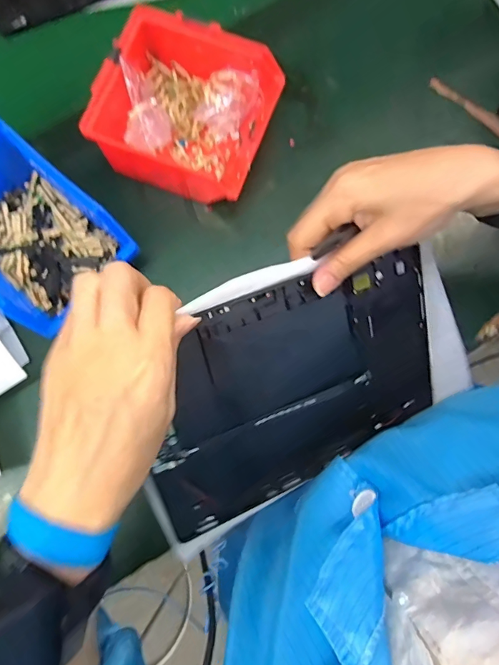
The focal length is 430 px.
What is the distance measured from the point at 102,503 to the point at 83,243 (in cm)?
23.2

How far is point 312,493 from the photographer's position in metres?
0.304

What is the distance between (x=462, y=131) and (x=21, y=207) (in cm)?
40.8

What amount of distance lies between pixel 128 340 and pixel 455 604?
19.8 centimetres

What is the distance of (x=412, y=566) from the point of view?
22.5cm

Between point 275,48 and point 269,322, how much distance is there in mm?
307

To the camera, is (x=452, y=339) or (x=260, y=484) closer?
(x=260, y=484)

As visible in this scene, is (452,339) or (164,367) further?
(452,339)

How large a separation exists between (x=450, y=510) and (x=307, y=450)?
0.143 meters

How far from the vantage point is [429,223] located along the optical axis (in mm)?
252

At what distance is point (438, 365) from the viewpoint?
0.376 metres

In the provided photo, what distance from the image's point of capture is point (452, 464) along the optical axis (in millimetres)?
256

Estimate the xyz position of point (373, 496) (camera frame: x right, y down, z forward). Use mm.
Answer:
(78, 103, 269)

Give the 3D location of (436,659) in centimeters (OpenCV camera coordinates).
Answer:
(7.5, 13.2, 17.2)

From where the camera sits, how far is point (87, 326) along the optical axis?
222 mm

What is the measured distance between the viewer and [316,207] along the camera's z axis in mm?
271

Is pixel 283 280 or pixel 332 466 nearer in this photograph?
pixel 283 280

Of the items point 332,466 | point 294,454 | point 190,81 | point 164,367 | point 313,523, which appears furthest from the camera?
point 190,81

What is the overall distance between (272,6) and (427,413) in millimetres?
422

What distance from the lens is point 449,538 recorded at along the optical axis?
0.681ft

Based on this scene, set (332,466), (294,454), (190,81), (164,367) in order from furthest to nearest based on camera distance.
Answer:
1. (190,81)
2. (294,454)
3. (332,466)
4. (164,367)

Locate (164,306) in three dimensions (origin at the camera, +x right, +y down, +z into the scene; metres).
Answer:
(-0.047, -0.014, 0.235)

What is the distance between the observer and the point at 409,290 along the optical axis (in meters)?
0.333
